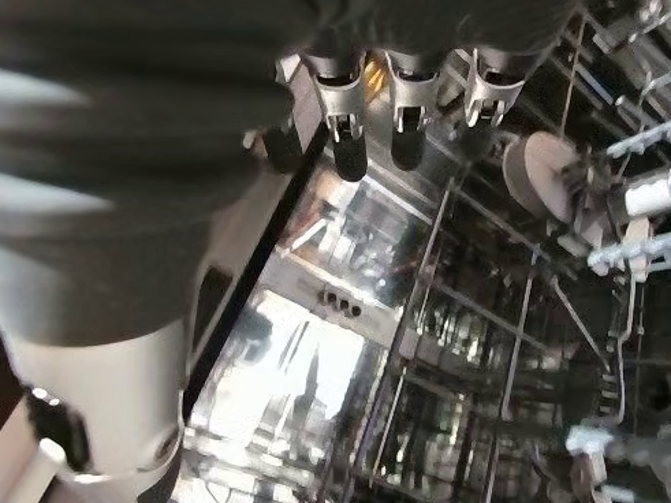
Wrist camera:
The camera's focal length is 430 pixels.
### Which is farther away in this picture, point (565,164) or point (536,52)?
point (565,164)

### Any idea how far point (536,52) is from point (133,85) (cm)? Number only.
8.2

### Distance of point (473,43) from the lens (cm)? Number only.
8.4

